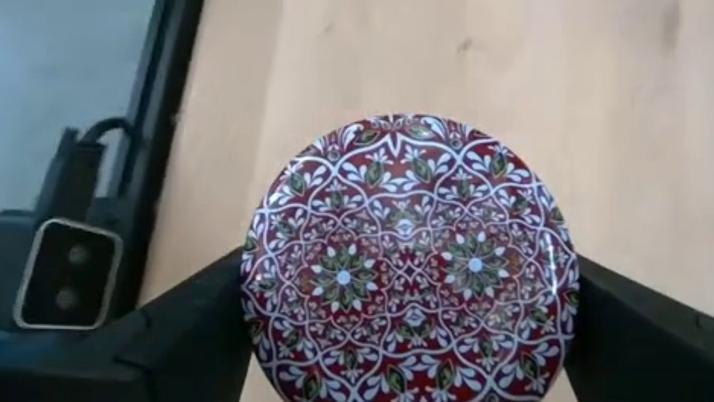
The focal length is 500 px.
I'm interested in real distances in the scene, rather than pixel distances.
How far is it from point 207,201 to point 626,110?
19.4 centimetres

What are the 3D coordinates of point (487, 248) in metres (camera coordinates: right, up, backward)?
(0.023, -0.008, -0.085)

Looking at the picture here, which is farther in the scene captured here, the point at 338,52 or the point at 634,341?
the point at 338,52

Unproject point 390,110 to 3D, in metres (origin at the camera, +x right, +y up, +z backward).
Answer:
(0.016, 0.043, -0.230)

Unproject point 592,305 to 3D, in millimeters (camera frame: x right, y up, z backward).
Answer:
(41, -18, -85)

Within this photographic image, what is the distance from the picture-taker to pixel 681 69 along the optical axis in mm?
207

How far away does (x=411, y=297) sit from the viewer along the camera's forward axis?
84 millimetres

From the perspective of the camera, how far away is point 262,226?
3.58 inches

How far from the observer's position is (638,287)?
0.085 meters

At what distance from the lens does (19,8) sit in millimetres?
1408

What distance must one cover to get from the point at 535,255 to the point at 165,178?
8.22 inches

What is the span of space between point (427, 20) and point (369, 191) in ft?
0.577

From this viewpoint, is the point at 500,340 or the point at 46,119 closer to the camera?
the point at 500,340

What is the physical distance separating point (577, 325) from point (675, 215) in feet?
0.449

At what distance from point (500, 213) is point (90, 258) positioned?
190 millimetres

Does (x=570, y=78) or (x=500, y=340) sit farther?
(x=570, y=78)

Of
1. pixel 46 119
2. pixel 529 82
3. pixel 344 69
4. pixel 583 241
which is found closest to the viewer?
pixel 583 241

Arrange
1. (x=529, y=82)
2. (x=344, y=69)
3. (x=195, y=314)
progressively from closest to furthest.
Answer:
(x=195, y=314), (x=529, y=82), (x=344, y=69)

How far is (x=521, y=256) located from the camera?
85 millimetres

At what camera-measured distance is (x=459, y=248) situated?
0.085 meters

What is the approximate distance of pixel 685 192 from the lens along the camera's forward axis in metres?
0.195

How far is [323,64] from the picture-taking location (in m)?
0.244

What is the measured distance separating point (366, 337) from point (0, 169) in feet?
4.845
